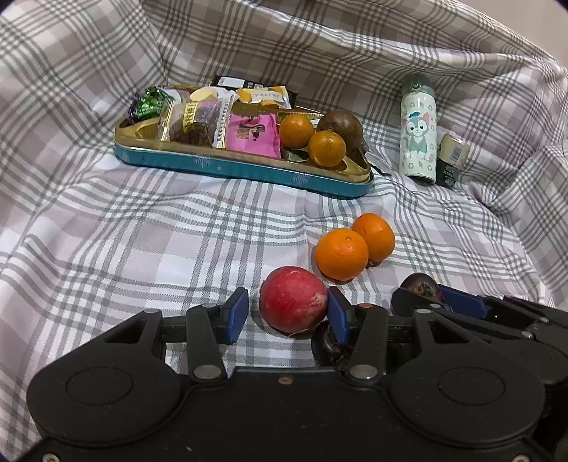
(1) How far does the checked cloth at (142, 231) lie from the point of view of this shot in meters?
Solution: 0.185
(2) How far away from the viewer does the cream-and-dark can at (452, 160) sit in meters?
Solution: 0.384
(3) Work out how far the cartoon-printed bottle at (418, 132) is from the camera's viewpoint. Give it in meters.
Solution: 0.366
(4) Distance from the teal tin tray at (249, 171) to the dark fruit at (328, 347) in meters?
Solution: 0.183
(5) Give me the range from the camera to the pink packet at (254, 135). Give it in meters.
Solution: 0.267
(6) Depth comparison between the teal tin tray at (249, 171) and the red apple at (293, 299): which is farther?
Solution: teal tin tray
